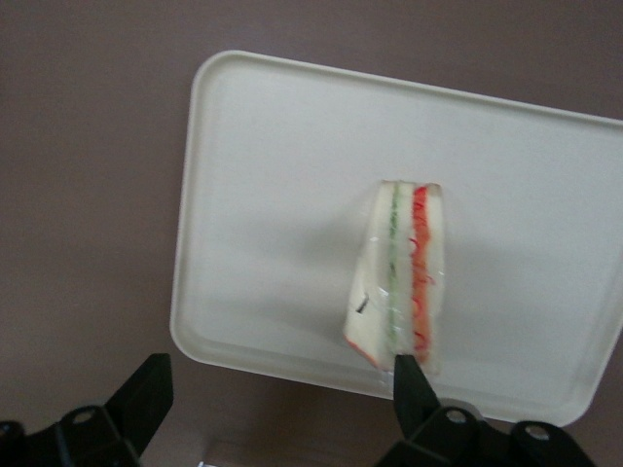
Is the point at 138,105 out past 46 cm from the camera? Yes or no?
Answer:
no
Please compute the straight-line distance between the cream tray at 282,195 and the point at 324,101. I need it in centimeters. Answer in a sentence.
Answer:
The actual distance between the cream tray at 282,195 and the point at 324,101 is close to 8.0 cm.
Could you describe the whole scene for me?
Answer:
A wedge-shaped sandwich with green and red filling layers lies in clear wrapping on a pale, round-cornered tray. The tray rests on a plain brownish surface and runs off the right side of the picture. Two black gripper fingers reach in from the bottom edge, one of them close to the sandwich.
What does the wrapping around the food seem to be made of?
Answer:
Clear plastic
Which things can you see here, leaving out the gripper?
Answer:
A wrapped sandwich, a tray and a brown surface
